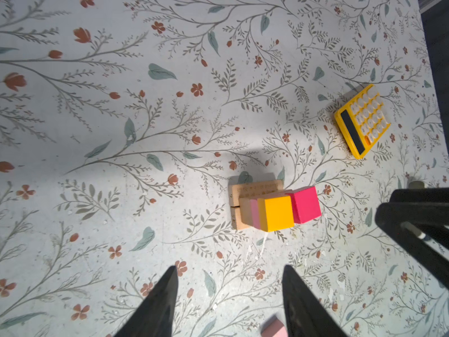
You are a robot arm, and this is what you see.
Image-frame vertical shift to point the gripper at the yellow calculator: up
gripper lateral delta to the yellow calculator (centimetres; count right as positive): 23.3
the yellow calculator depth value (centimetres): 32.8
